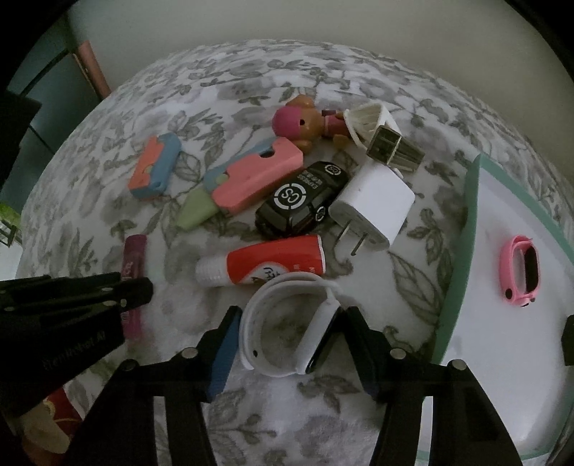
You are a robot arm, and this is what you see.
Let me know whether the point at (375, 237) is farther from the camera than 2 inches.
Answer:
Yes
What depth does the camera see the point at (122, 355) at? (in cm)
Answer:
Close to 11.7 centimetres.
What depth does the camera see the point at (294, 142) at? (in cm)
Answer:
15.3 centimetres from the camera.
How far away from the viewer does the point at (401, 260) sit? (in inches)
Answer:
About 5.2 inches from the camera.
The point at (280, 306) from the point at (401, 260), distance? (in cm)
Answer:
About 8.3 centimetres apart.
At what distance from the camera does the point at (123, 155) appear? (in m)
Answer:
It's about 0.200 metres away.
